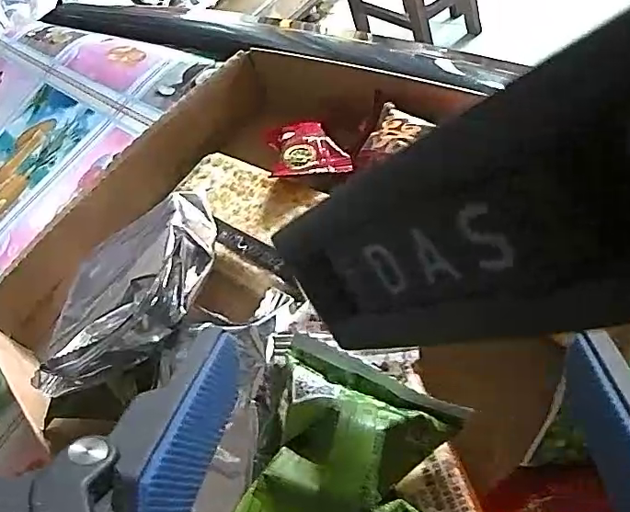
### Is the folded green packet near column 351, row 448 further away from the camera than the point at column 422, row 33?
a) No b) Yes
a

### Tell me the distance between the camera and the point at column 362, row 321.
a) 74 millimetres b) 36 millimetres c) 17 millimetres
a

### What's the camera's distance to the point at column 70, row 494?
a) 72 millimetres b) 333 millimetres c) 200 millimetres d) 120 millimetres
a

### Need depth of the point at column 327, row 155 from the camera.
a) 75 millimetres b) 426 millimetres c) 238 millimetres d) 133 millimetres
c

